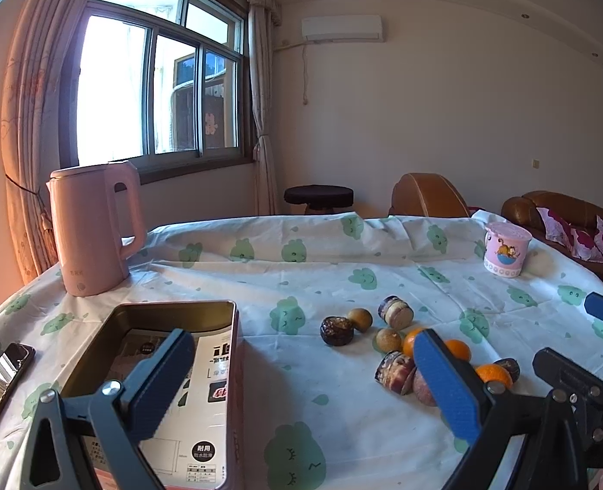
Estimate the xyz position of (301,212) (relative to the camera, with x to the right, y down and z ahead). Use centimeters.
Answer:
(0.2, -31.5, 252.6)

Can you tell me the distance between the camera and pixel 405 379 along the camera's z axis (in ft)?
0.60

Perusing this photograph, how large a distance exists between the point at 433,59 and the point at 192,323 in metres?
2.82

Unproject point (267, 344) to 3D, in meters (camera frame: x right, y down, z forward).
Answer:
(-0.036, 0.105, 0.264)

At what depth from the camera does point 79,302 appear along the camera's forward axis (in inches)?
12.22

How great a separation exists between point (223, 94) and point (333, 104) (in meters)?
1.04

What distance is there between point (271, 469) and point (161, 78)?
1880mm

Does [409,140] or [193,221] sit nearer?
[193,221]

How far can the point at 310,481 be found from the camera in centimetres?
12.3

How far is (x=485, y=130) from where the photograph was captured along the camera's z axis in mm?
1934

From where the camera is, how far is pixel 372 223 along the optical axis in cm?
50.6

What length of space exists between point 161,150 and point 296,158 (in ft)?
4.71

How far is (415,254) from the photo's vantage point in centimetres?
46.0

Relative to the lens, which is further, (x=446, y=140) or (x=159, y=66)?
(x=446, y=140)

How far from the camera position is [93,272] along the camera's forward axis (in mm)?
337

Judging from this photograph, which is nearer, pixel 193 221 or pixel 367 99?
pixel 193 221

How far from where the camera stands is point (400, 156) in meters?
2.29
